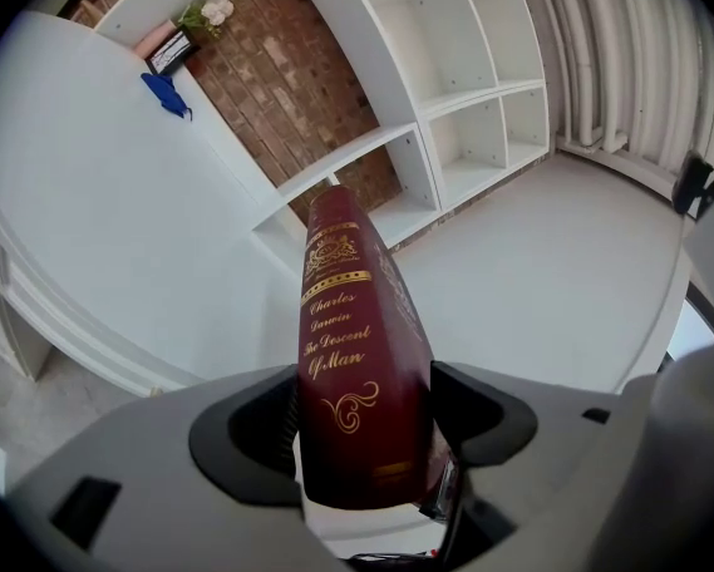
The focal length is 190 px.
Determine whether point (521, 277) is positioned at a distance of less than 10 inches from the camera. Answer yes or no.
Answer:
No.
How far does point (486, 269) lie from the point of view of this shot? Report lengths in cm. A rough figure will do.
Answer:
Roughly 65 centimeters.
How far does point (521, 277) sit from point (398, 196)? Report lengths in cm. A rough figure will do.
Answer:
Roughly 56 centimeters.
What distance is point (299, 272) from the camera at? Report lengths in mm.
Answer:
Roughly 542 millimeters.
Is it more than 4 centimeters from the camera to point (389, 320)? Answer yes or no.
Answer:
Yes.
